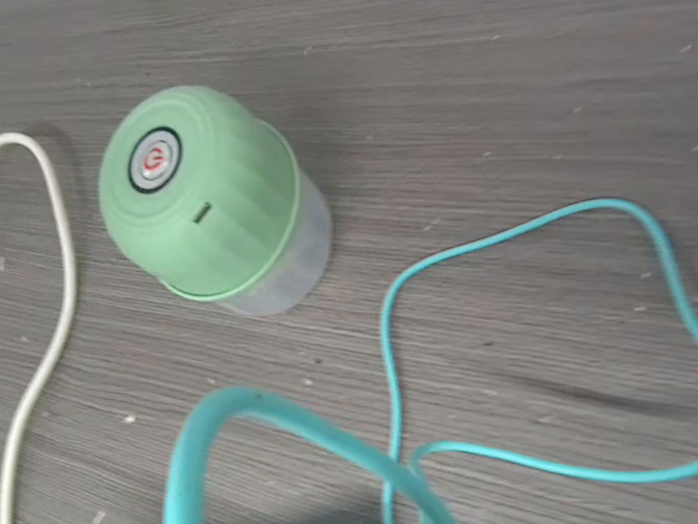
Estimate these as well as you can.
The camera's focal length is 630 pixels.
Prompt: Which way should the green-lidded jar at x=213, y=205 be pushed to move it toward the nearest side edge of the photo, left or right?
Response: Left

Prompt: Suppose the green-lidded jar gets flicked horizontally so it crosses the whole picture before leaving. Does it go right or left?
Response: Right

